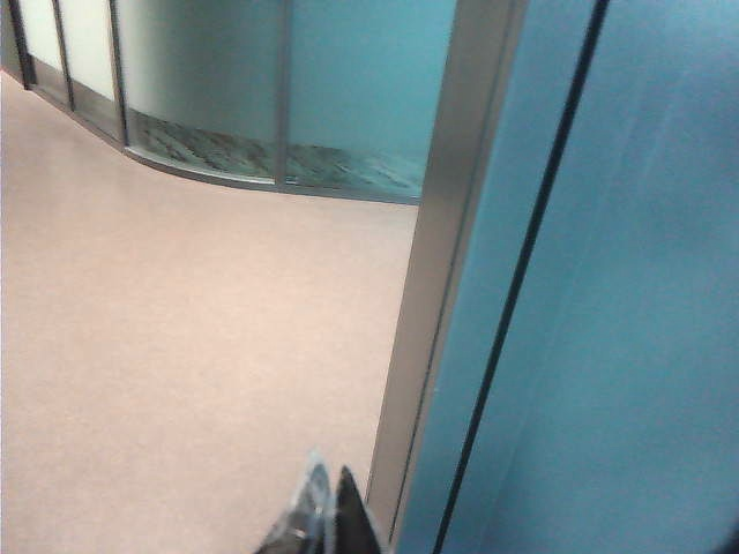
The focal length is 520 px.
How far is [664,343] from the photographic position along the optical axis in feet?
0.842

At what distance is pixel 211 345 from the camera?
1.420m

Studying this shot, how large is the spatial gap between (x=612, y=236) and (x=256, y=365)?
1.256 meters

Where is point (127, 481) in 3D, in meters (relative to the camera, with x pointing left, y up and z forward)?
(0.493, -0.399, 1.031)

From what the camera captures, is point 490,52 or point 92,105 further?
point 92,105

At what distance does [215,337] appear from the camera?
1451 millimetres

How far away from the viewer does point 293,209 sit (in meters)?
2.278

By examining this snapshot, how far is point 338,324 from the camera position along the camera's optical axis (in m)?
1.582

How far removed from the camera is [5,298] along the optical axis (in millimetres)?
1469

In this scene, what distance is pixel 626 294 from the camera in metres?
0.236

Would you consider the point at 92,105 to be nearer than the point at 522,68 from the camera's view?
No

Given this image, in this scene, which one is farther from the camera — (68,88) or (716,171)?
(68,88)

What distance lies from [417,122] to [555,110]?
227.7 centimetres

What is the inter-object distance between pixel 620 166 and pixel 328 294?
1.543m

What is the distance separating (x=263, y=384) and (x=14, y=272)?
0.895 metres

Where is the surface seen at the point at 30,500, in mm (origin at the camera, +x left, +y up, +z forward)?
(646, -411, 970)

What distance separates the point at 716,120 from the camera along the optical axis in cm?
20.1

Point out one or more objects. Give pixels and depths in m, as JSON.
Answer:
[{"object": "beige floor", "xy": [174, 345], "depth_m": 1.397}, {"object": "bluish panel", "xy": [624, 299], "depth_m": 0.237}]
